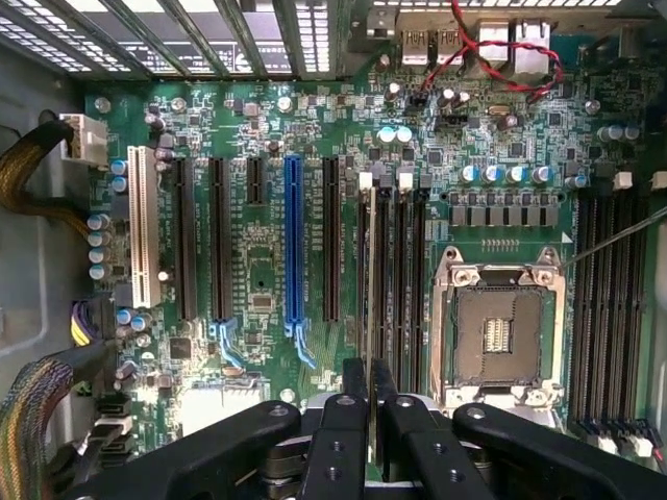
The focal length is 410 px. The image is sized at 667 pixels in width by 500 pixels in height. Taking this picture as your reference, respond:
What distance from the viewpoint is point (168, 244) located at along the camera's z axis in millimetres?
228

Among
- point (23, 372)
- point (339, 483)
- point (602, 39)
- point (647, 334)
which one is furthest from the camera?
point (647, 334)

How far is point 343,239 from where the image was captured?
0.750 feet

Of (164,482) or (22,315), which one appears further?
(22,315)

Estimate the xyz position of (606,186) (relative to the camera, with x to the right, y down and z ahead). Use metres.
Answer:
(0.140, -0.035, 0.208)

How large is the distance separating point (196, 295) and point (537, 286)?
191 millimetres

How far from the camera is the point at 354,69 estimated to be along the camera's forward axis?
224 millimetres

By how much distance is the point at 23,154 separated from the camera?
0.158 m

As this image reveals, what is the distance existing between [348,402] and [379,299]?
0.121m

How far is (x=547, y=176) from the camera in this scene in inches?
8.65

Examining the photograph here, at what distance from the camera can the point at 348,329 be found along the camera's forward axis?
23.3cm

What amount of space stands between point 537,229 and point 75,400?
27.5 cm

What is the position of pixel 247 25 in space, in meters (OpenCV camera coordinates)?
(-0.034, -0.092, 0.164)

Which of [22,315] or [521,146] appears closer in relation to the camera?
[22,315]

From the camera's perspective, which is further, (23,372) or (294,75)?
(294,75)

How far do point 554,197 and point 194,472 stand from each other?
22.5 centimetres

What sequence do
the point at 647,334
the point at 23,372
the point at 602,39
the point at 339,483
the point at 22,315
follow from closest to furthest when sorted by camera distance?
the point at 339,483 < the point at 23,372 < the point at 22,315 < the point at 602,39 < the point at 647,334

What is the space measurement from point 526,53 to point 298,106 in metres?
0.116

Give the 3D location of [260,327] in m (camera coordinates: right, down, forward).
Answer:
(-0.041, 0.041, 0.233)

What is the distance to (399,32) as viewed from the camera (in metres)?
0.205

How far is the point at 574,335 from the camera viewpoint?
0.234 metres

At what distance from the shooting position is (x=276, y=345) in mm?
234

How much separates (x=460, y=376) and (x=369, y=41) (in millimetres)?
190
